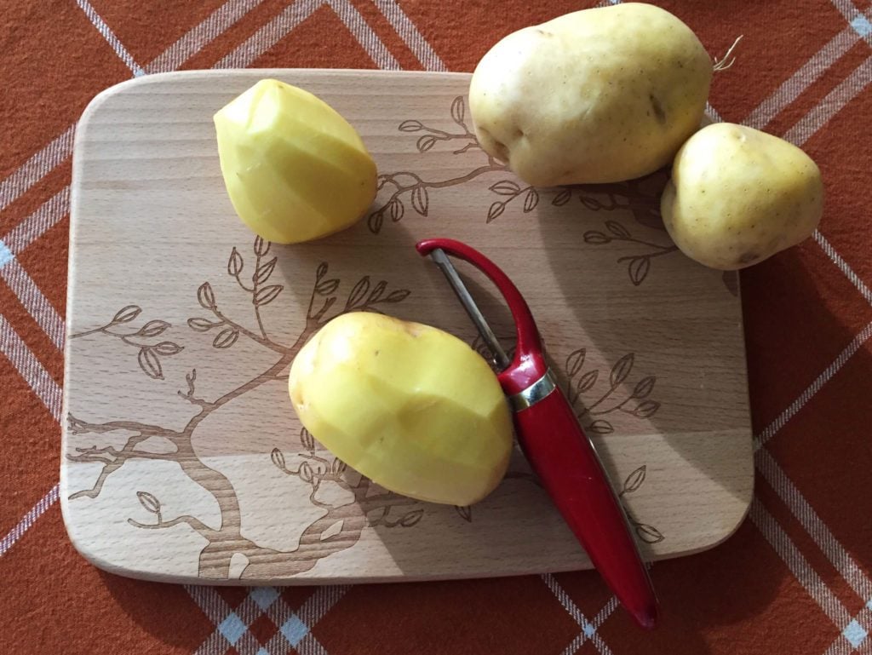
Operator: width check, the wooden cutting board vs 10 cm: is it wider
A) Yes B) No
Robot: A
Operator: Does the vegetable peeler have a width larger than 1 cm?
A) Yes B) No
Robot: A
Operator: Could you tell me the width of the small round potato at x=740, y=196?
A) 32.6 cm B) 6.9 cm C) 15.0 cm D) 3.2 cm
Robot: B
